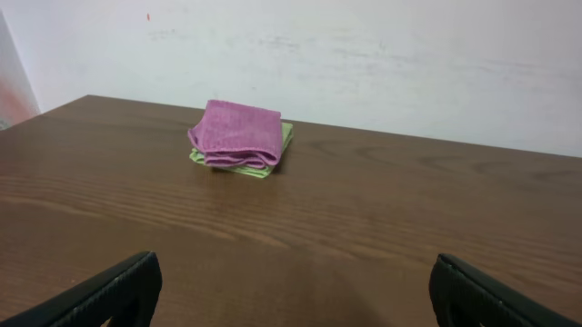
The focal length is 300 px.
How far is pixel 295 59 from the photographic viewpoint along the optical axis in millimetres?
602

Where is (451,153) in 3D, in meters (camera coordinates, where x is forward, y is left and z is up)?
(0.549, -0.295, 0.019)

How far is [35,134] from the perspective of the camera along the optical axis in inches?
19.68

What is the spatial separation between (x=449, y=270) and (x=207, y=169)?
403 mm

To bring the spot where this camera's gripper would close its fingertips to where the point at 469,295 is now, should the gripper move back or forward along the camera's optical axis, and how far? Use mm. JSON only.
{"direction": "back", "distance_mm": 20}

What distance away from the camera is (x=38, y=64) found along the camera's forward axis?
0.69m

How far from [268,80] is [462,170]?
412 millimetres

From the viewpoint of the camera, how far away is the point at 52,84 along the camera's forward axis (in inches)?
27.94

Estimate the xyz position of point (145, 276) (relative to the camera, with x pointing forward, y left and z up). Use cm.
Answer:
(8.7, 4.4, -3.3)

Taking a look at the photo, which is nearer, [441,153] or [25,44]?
[441,153]

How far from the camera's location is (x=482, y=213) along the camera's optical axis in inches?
15.76

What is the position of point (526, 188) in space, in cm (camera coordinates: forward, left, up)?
(46.5, -37.1, -3.8)

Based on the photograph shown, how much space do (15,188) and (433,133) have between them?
705 millimetres

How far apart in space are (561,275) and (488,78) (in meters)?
0.38

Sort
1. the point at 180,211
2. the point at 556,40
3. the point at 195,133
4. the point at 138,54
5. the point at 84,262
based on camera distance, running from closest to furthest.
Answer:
the point at 84,262
the point at 180,211
the point at 195,133
the point at 556,40
the point at 138,54

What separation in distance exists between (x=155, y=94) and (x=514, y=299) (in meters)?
0.74

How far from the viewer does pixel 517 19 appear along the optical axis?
0.51m

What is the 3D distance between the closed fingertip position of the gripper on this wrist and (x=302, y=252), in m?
0.23

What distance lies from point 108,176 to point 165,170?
0.08 meters

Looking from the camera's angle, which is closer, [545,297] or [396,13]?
[545,297]

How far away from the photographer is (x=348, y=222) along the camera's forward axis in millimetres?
368

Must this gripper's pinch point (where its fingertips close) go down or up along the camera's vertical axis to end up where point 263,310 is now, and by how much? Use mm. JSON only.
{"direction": "down", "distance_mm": 95}

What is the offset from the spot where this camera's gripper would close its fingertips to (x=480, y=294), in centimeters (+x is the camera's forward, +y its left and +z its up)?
(-2.5, -4.6, 0.2)

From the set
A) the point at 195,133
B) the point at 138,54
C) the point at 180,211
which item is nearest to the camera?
the point at 180,211

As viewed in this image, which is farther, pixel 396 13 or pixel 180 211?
pixel 396 13

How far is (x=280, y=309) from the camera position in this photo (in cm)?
26.2

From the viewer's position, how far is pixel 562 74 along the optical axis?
0.54 metres
